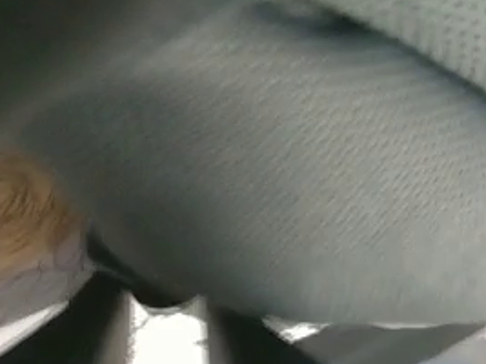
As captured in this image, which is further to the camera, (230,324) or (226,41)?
(230,324)

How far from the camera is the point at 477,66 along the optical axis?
83 millimetres

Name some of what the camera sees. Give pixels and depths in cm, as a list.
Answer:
- grey cloth (383,204): 9.4 cm

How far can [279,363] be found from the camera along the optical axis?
0.09m

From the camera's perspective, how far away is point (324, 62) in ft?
0.25

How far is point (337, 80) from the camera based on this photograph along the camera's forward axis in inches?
3.12

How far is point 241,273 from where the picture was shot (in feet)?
0.32

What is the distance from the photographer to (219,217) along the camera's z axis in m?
0.09

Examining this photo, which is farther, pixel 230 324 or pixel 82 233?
pixel 82 233

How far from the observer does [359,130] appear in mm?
85

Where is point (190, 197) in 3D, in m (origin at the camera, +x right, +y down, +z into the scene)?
(-0.006, 0.002, 0.086)

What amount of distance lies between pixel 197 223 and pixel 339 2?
32 mm

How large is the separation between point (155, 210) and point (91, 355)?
2.1 cm

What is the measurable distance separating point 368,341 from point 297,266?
0.23m

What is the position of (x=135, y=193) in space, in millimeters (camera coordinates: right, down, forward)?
(-13, 1, 87)

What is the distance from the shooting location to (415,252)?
0.339 feet
